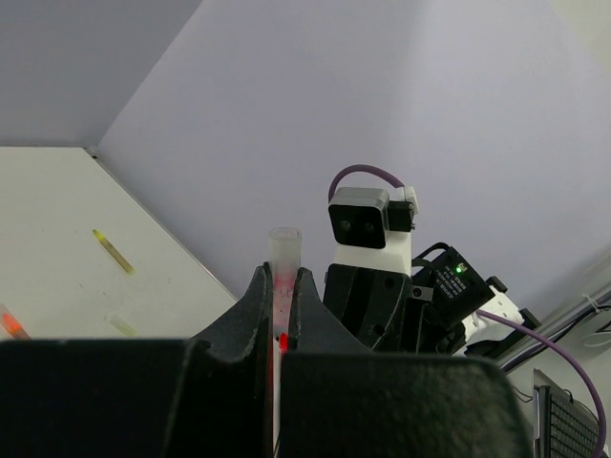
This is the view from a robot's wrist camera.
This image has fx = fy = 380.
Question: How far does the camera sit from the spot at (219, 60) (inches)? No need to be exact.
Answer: 32 inches

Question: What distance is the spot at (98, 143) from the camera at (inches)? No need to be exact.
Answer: 35 inches

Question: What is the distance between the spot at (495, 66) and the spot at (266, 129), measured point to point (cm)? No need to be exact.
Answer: 48 centimeters

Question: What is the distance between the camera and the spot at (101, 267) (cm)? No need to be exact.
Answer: 62 centimeters

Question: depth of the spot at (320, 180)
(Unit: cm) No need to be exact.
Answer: 83 centimeters

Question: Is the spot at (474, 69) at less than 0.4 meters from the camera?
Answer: No

